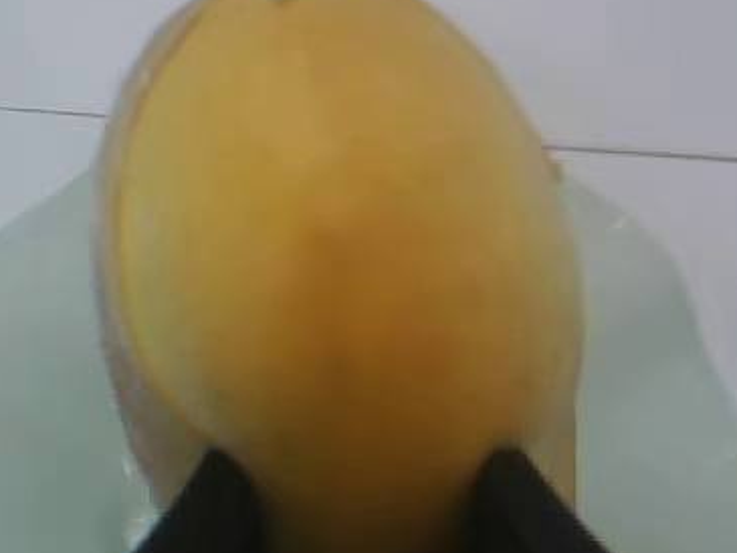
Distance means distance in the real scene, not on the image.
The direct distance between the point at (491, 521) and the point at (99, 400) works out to 207 millimeters.
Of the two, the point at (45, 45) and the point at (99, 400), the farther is the point at (45, 45).
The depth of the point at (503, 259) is 104 millimeters.
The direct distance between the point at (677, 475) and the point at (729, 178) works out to 125 millimeters.
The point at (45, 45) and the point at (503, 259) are 284 millimeters apart.
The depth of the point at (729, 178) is 342 millimeters.
